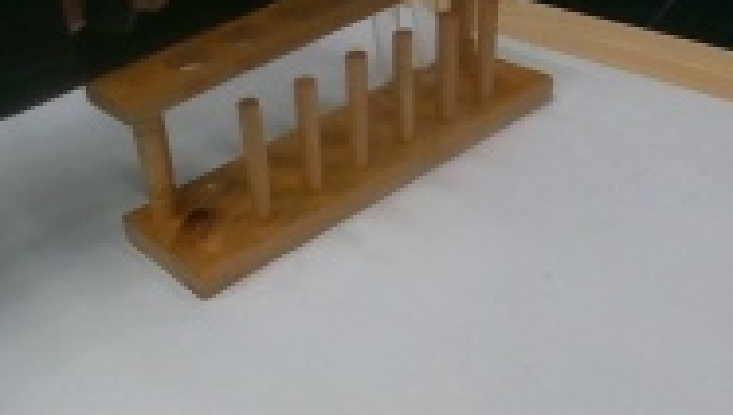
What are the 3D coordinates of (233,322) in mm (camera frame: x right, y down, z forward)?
(-57, 49, 357)

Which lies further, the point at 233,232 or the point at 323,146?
the point at 323,146

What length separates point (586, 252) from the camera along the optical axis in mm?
383

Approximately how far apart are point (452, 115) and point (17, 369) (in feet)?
0.819

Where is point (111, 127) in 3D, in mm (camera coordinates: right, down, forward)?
(-156, -49, 514)

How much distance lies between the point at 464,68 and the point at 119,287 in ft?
0.734

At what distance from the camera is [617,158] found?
44.5 cm

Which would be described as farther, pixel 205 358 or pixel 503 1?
pixel 503 1

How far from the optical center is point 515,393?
0.316m

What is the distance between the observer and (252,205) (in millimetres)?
391

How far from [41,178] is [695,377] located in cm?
34.7

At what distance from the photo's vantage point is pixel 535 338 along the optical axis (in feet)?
1.112

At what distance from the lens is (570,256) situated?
0.382m

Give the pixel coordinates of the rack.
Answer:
(331, 115)

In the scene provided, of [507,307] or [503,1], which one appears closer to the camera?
[507,307]

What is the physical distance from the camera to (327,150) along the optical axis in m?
0.434

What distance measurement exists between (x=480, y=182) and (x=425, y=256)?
0.217 ft

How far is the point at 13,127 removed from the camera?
52.4cm
